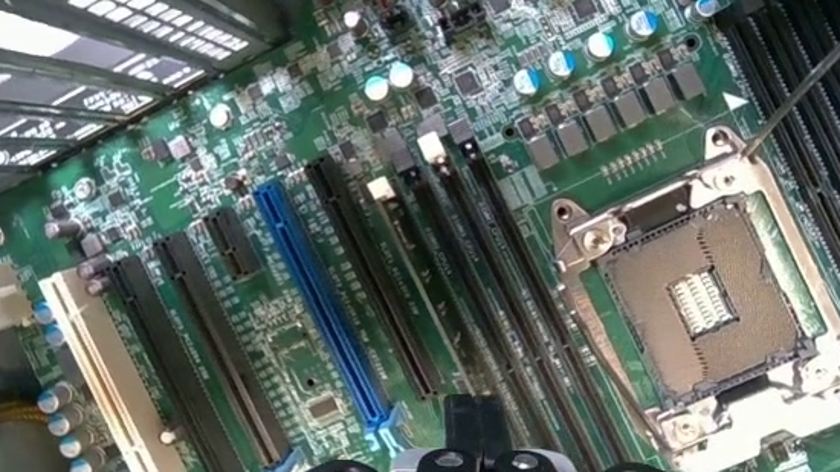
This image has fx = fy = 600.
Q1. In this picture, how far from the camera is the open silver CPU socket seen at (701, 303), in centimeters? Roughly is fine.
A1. 20 centimetres.

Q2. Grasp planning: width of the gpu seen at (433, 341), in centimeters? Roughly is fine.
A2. Can't see any gpu.

